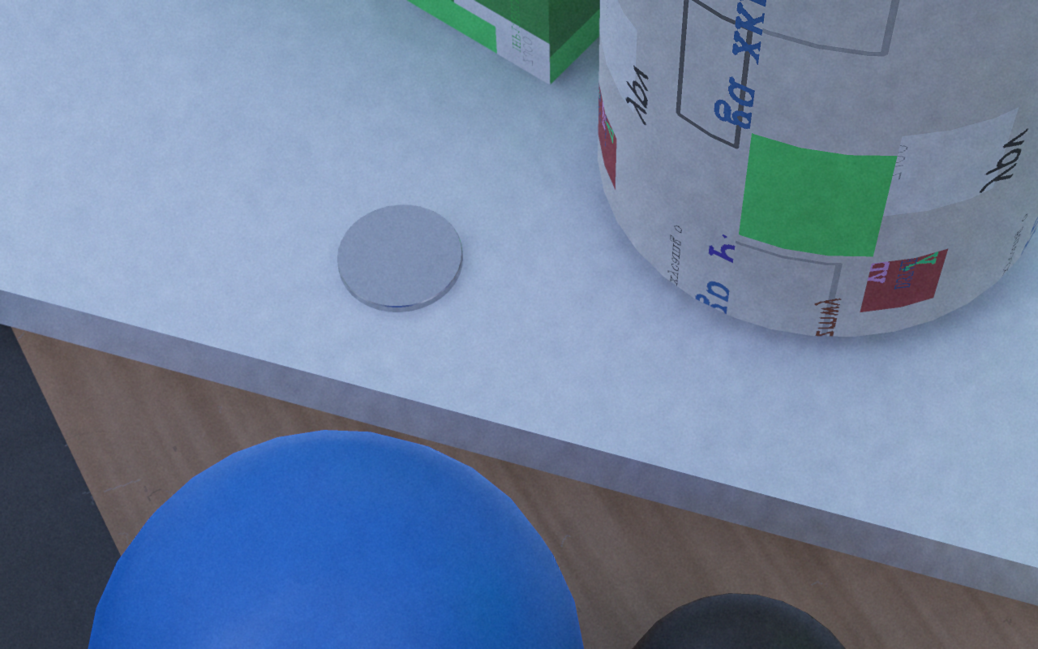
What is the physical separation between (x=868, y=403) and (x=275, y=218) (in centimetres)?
11.5

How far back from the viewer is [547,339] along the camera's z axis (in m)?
0.321

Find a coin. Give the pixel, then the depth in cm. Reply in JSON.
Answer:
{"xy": [400, 258], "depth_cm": 32.9}

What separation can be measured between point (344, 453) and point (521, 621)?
1.34 inches

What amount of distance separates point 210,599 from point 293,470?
22mm

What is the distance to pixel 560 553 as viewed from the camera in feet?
1.025

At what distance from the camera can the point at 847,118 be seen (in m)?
0.263

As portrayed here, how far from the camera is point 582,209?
1.103 feet

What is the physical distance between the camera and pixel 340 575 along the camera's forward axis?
0.762ft

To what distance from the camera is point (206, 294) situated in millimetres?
328

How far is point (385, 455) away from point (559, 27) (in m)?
0.121

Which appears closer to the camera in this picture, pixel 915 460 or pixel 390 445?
pixel 390 445

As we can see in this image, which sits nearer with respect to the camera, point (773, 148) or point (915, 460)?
point (773, 148)

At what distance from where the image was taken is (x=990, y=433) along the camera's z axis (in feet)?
1.010

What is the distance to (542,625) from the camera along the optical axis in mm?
245

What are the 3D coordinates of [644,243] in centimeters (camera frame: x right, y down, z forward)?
(2.2, -1.4, 31.9)

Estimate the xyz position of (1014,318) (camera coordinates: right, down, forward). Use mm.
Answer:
(89, -1, 320)

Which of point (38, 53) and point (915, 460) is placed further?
point (38, 53)
